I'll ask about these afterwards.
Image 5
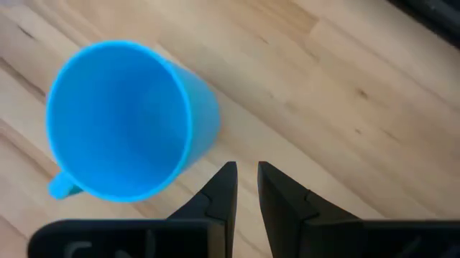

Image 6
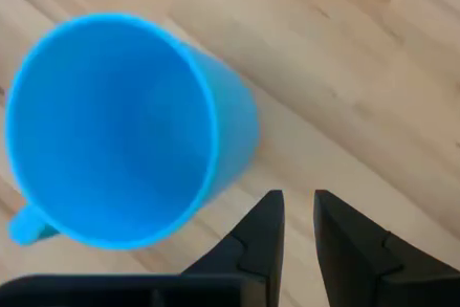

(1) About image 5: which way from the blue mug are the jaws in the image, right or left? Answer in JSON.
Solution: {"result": "right"}
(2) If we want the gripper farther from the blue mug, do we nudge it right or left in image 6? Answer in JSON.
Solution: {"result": "right"}
